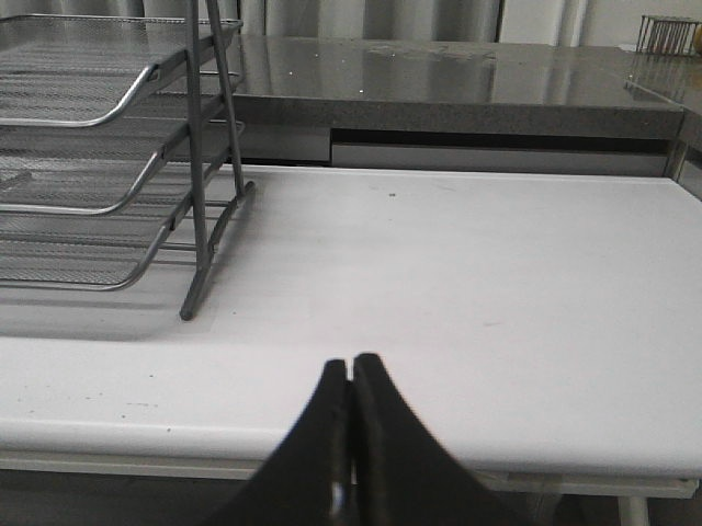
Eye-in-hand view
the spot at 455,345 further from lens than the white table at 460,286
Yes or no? no
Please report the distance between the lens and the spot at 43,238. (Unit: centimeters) The camera is 52.2 centimeters from the spot at 43,238.
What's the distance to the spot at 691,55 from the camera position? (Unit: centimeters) Looks like 112.2 centimeters.
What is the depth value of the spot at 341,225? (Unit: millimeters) About 593 millimeters.
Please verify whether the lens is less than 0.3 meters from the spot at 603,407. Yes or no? no
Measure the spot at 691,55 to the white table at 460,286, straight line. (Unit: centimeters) Just about 97.9 centimeters.
